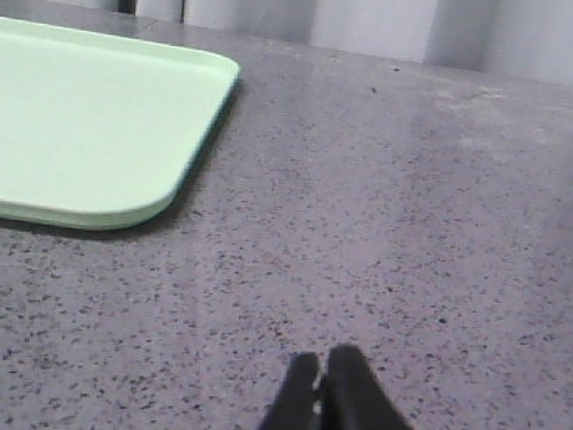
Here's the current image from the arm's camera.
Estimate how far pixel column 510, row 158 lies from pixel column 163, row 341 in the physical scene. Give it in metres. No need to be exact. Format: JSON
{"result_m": 0.29}
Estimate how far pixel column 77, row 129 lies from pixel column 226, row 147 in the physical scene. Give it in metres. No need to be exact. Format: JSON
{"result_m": 0.08}
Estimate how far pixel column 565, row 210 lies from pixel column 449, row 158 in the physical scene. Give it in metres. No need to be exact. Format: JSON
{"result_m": 0.08}
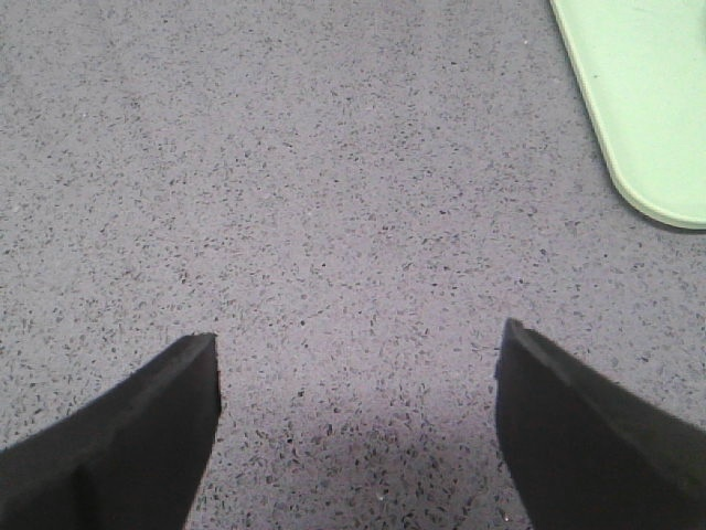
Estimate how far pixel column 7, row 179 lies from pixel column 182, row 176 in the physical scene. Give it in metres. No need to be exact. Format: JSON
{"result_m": 0.10}
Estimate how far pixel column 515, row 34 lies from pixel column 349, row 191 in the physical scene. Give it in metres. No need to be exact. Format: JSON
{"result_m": 0.17}
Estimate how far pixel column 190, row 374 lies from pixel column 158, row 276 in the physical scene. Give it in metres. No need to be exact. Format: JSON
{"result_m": 0.18}
